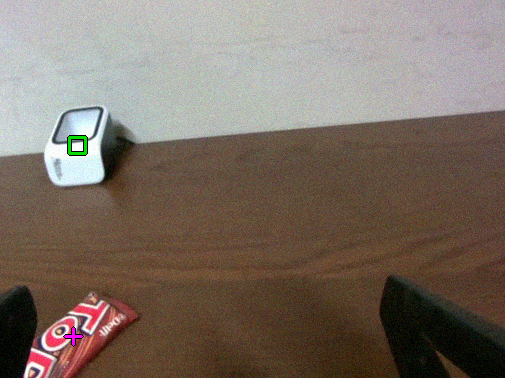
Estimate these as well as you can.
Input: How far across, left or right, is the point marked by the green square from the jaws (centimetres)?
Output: left 17.8
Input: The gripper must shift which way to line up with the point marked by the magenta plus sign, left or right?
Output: left
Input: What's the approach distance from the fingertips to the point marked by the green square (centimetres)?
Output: 38.7
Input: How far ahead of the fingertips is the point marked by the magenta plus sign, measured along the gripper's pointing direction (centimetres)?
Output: 11.7
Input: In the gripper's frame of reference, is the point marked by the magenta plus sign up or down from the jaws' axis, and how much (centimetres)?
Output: down 14.2
